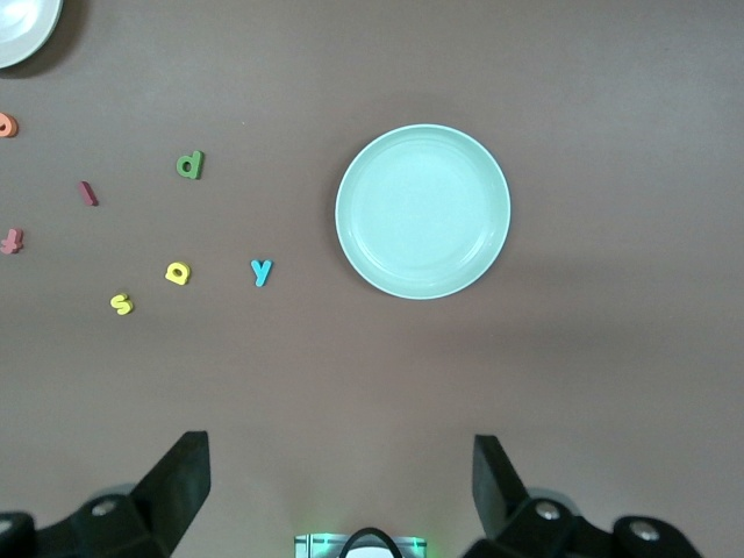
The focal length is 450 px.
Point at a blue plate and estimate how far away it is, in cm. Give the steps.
Location: (422, 202)
Endpoints: (423, 124), (423, 298)
Span in pixels = 298 − 124 = 174 px
Real span ≈ 19.8 cm
Distance = focal length × real span ÷ span in pixels = 450 × 19.8 ÷ 174 = 51.2 cm
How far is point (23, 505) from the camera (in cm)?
64.4
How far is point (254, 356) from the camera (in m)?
0.585
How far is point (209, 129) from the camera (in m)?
0.507
